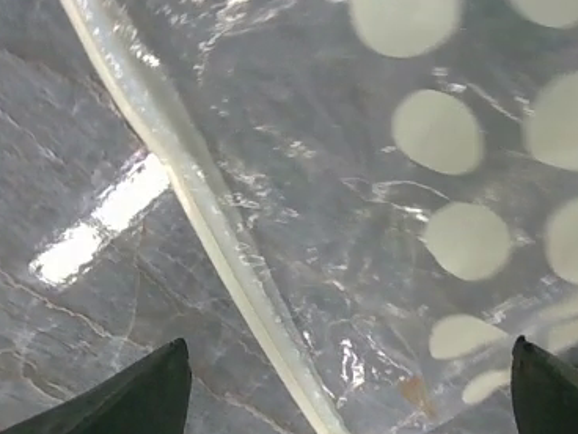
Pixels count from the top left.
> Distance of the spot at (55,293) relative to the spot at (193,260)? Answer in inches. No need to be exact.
2 in
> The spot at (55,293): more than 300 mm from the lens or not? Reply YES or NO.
NO
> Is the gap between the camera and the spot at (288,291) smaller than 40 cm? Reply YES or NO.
YES
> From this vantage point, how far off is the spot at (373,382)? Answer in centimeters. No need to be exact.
27 cm
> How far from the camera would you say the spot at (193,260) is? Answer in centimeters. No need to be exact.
25 cm
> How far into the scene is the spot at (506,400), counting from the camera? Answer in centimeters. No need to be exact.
29 cm
